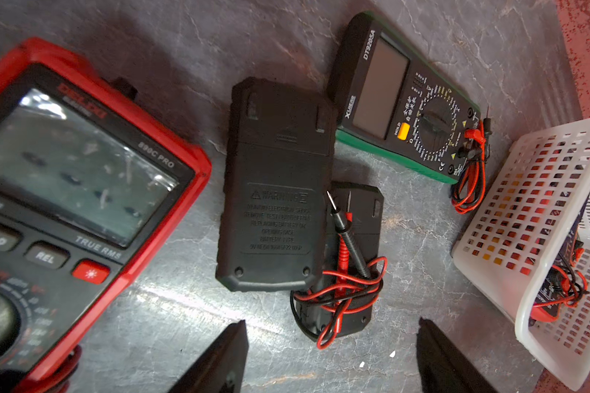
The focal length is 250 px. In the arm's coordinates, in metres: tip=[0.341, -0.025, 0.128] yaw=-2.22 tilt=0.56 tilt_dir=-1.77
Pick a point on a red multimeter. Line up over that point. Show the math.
Red multimeter: at (91, 181)
Where the gripper would land: (279, 260)
Error right in the picture ≈ -0.077 m
Error up in the picture ≈ 0.051 m
Picture right, in the arm's axes = (cos(yaw), sin(yaw)) = (cos(-2.22), sin(-2.22)) = (-0.605, -0.797)
Picture up, in the arm's axes = (-sin(yaw), cos(yaw)) = (0.797, -0.605)
Move = error right * picture right + error up * picture up = -0.077 * (-0.605, -0.797) + 0.051 * (0.797, -0.605) = (0.087, 0.031) m
Target = tip + move = (0.341, -0.025) + (0.087, 0.031) = (0.428, 0.006) m
Length of the move = sqrt(0.087^2 + 0.031^2) = 0.092 m
Lined up before moving (within 0.02 m)? 0.092 >= 0.02, so no
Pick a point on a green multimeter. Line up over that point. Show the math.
Green multimeter: at (405, 115)
Where the gripper would land: (279, 260)
Error right in the picture ≈ 0.120 m
Error up in the picture ≈ 0.081 m
Picture right, in the arm's axes = (cos(yaw), sin(yaw)) = (cos(-2.22), sin(-2.22)) = (-0.605, -0.797)
Picture up, in the arm's axes = (-sin(yaw), cos(yaw)) = (0.797, -0.605)
Move = error right * picture right + error up * picture up = 0.120 * (-0.605, -0.797) + 0.081 * (0.797, -0.605) = (-0.008, -0.145) m
Target = tip + move = (0.341, -0.025) + (-0.008, -0.145) = (0.333, -0.170) m
Length of the move = sqrt((-0.008)^2 + (-0.145)^2) = 0.145 m
Lined up before moving (within 0.02 m)? 0.145 >= 0.02, so no
